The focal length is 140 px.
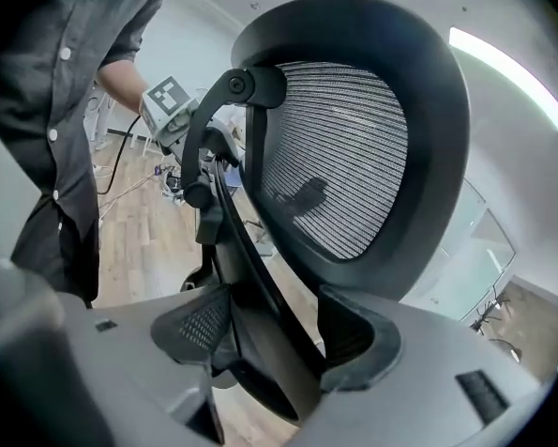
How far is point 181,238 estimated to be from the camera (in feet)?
3.49

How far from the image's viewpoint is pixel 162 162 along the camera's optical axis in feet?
4.96

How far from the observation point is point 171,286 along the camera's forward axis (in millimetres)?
758

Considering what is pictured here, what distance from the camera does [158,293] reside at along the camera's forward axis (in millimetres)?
672

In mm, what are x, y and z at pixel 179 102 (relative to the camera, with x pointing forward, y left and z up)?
(128, 131, 160)

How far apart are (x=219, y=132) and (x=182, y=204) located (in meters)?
1.44

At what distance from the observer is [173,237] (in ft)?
3.34

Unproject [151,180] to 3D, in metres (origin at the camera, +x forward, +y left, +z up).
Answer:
(1.236, 1.446, 0.481)

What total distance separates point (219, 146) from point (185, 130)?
8.2cm

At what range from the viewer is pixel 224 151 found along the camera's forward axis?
0.803ft

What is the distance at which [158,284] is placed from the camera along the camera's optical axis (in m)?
0.71

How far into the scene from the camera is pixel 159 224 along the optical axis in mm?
998

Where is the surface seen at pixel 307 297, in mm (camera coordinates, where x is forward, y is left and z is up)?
(1520, -327, -850)

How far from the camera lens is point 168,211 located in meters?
1.15
